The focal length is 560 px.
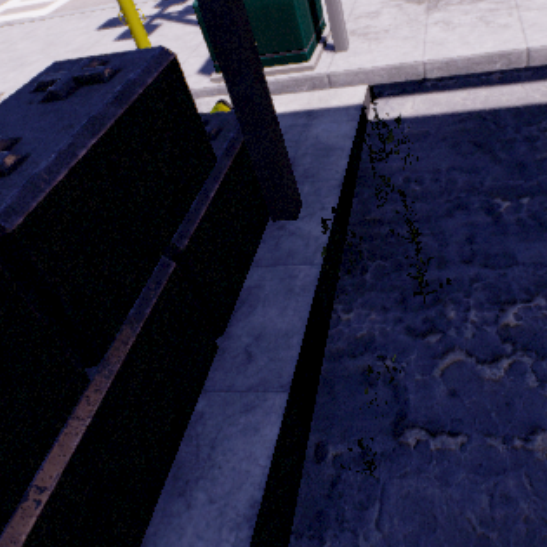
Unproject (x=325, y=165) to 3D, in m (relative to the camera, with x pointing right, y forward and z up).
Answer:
(0.58, 5.82, 1.16)

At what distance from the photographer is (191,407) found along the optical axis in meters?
3.90

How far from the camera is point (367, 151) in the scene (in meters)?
6.45

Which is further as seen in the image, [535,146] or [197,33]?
[197,33]

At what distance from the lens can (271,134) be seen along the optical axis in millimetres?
4662

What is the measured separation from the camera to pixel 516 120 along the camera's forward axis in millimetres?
6050

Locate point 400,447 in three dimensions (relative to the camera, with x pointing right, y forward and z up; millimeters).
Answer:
(917, 3958, -1212)

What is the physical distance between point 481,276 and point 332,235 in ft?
4.53

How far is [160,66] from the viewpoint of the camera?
359 centimetres

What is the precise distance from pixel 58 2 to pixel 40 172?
15.5m

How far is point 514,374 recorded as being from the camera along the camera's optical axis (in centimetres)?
404

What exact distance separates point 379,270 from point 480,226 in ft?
3.51

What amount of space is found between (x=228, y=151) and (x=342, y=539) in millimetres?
2958

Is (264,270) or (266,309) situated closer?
(266,309)

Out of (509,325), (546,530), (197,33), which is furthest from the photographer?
(197,33)

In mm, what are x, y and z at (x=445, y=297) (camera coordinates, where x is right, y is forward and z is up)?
(1503, 4689, -203)

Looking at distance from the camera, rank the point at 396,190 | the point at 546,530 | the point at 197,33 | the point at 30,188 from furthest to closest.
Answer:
1. the point at 197,33
2. the point at 396,190
3. the point at 546,530
4. the point at 30,188

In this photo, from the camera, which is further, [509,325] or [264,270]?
[264,270]

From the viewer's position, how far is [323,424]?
426 cm

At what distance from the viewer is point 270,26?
6.99 metres

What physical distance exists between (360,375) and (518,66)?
4.46 metres

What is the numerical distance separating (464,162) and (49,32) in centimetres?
1013

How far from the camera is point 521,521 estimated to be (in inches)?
134
